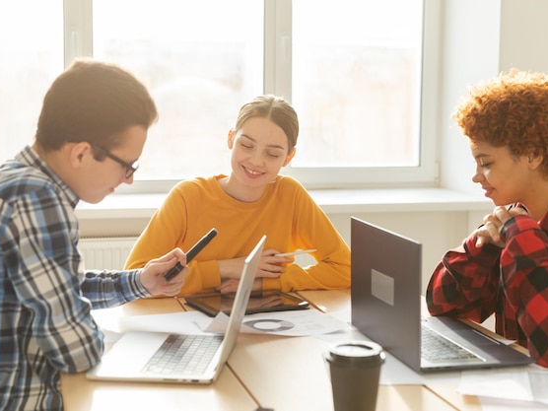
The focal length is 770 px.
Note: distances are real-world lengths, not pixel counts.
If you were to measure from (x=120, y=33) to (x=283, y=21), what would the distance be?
702mm

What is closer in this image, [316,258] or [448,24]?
[316,258]

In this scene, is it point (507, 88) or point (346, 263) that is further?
point (346, 263)

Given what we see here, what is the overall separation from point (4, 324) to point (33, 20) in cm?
217

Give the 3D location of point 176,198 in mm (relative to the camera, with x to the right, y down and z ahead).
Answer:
(-269, -19, 2129)

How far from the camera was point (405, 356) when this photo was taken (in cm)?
140

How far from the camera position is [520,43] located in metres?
3.17

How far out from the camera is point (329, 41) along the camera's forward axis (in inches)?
136

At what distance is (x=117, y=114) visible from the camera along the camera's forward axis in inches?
54.4

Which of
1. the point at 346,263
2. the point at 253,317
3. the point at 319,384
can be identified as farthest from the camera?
the point at 346,263

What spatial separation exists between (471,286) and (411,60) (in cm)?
199

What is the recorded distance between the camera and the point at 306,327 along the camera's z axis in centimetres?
165

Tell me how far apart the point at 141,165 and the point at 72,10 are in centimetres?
70

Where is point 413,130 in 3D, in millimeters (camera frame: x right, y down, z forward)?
(663, -356, 3636)

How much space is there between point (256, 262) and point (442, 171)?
231cm

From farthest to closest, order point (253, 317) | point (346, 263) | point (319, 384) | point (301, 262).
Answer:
point (301, 262) → point (346, 263) → point (253, 317) → point (319, 384)

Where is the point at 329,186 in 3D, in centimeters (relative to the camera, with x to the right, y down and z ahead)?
(26, -9, 352)

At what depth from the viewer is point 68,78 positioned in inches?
54.1

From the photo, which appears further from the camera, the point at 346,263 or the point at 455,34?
the point at 455,34

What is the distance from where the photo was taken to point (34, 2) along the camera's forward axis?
10.3 feet

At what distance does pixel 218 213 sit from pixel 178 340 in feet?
2.25

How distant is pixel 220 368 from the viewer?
1.35 m

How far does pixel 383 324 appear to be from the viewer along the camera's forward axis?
4.90 ft
